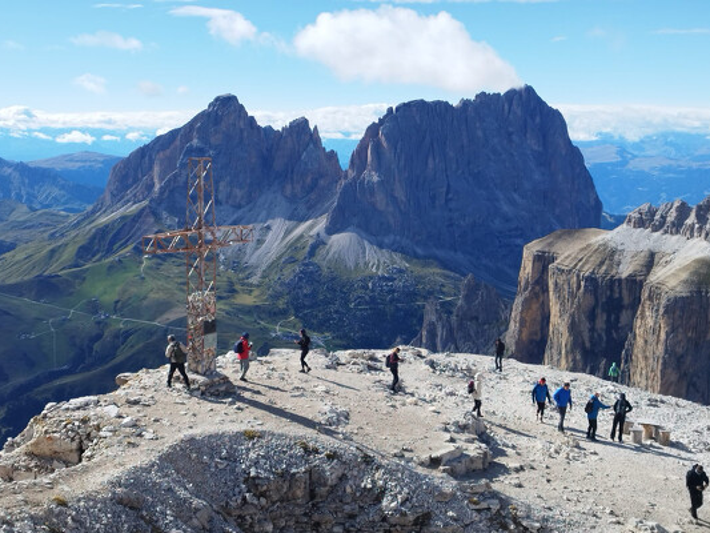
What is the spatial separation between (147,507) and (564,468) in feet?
69.7

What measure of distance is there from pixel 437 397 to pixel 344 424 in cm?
1264

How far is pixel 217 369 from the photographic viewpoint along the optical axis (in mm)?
47091

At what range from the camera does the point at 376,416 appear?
132 feet

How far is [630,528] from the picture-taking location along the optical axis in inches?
1276

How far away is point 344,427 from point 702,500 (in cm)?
1719

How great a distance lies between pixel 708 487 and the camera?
38.0 metres

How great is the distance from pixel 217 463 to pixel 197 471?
1.00 meters

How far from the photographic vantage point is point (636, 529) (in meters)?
32.3

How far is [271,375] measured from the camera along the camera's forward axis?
152ft

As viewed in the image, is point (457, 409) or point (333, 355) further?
point (333, 355)

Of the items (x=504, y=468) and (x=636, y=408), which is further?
(x=636, y=408)

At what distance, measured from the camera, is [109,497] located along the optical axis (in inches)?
1088

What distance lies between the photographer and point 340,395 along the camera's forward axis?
44.0m

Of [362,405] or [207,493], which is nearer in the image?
[207,493]

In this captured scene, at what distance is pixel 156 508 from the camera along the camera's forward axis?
28.5 m

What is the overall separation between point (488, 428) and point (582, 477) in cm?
738

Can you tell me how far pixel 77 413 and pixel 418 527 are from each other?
1695 centimetres

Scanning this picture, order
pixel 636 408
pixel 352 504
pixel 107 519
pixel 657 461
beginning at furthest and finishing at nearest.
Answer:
1. pixel 636 408
2. pixel 657 461
3. pixel 352 504
4. pixel 107 519

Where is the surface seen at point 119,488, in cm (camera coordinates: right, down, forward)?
(-904, 851, 2822)

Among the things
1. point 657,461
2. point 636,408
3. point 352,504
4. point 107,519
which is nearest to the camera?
point 107,519

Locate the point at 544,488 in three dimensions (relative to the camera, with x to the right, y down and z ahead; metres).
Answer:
(9.01, 10.58, 35.46)

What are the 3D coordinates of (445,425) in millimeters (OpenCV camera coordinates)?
(4875, 8584, 39973)
